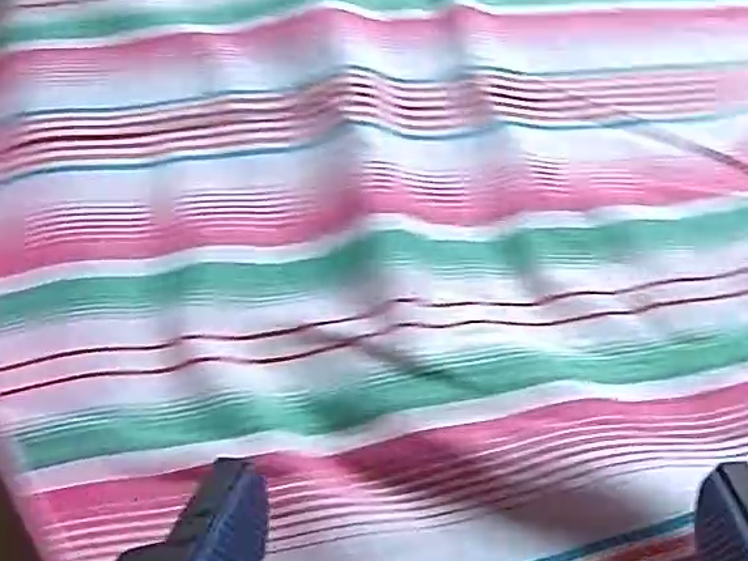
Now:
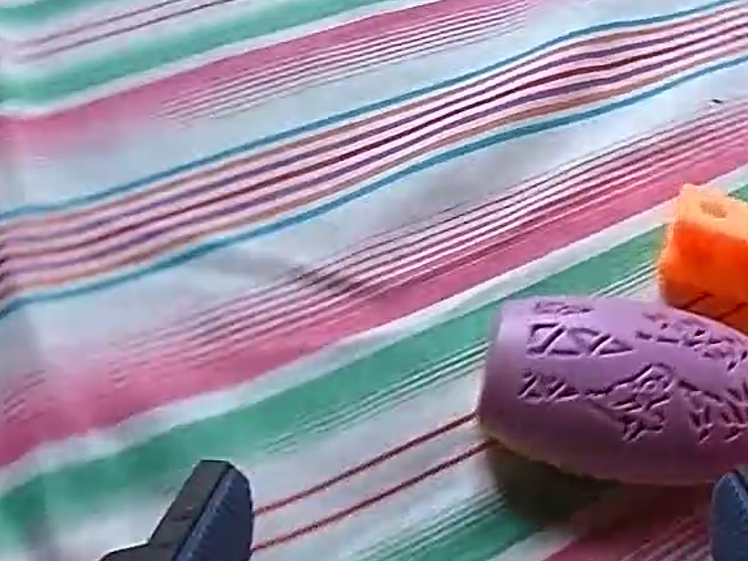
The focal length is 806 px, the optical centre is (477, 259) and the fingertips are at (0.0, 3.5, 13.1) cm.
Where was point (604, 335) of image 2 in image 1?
out of view
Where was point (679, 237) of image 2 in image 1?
out of view
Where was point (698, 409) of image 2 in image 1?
out of view
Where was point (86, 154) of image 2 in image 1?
[536, 46]
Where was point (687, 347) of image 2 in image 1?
out of view
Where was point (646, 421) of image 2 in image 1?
out of view
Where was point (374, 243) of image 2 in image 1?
out of view
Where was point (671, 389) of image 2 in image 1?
out of view
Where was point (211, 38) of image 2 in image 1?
out of view
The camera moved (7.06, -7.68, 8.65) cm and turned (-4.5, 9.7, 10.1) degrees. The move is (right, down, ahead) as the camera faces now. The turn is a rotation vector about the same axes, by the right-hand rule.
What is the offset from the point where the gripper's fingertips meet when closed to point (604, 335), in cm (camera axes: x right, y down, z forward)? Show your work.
Match in image 1: out of view, so can't triangulate
Depth by eye ≈ 17.6 cm
Right of the camera = (x - centre x) × depth / focal length = (604 - 477) × 17.6 / 806 = 2.8 cm
Down from the camera = (y - centre y) × depth / focal length = (335 - 259) × 17.6 / 806 = 1.7 cm
Offset = (right, down, depth) - fingertips = (2.8, 1.7, 17.6) - (0.0, 3.5, 13.1) = (2.8, -1.8, 4.5) cm
Between the fingers? no
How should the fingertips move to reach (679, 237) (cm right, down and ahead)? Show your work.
Match in image 1: out of view, so can't triangulate
Depth by eye ≈ 20.7 cm
Right of the camera = (x - centre x) × depth / focal length = (679 - 477) × 20.7 / 806 = 5.2 cm
Down from the camera = (y - centre y) × depth / focal length = (237 - 259) × 20.7 / 806 = -0.6 cm
Offset = (right, down, depth) - fingertips = (5.2, -0.6, 20.7) - (0.0, 3.5, 13.1) = (5.2, -4.1, 7.6) cm
Between the fingers? no
